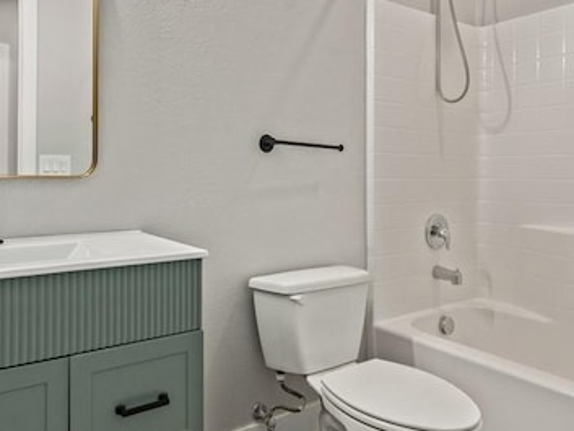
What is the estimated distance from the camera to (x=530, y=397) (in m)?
1.72

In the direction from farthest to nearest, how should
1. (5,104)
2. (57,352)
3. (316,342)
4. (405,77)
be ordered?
(405,77)
(316,342)
(5,104)
(57,352)

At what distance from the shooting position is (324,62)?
2.06 metres

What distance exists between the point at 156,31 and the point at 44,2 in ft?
1.14

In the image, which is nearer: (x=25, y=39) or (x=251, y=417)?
(x=25, y=39)

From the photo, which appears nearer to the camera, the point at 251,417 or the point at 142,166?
the point at 142,166

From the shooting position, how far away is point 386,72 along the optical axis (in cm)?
224

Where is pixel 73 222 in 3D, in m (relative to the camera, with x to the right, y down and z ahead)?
(-0.65, 0.02, 1.53)

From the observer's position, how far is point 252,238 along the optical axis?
1921 millimetres

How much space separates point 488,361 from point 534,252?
832 mm

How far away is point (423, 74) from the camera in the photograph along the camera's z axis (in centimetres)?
240

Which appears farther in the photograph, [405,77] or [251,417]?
[405,77]

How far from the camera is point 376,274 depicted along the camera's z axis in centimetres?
225

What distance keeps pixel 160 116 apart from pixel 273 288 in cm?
70

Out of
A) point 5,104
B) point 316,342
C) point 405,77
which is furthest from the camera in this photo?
point 405,77

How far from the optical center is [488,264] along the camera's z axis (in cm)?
266

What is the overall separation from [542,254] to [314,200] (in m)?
1.12

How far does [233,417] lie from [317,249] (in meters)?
0.70

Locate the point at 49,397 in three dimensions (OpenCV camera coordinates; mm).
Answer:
(-518, 392, 1117)

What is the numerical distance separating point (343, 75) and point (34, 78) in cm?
122

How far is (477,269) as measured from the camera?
271 cm

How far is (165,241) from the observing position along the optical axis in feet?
4.79

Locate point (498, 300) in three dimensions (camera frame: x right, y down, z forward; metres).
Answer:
(1.03, 0.41, 2.60)
